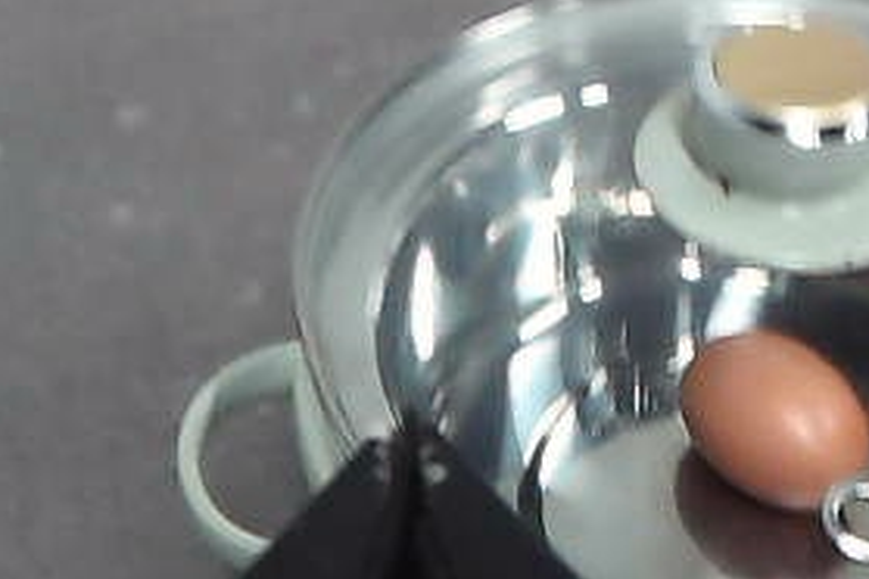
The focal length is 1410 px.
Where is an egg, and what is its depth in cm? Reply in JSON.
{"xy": [774, 418], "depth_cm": 39.0}
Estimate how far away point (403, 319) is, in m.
0.381
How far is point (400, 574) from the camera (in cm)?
11.0
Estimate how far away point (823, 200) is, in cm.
30.5
